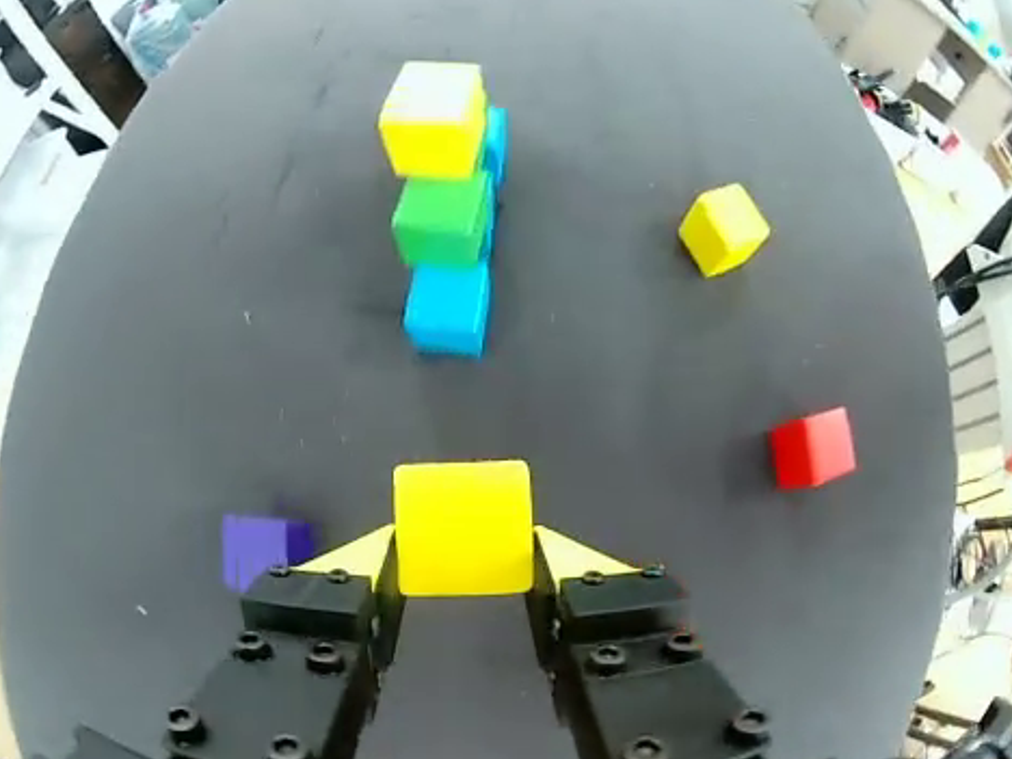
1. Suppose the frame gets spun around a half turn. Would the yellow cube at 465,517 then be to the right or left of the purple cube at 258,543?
Left.
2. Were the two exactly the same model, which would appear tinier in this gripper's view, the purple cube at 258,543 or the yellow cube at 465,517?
The purple cube.
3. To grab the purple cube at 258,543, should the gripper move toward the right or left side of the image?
Left.
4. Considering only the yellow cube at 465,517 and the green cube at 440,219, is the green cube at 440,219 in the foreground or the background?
The background.
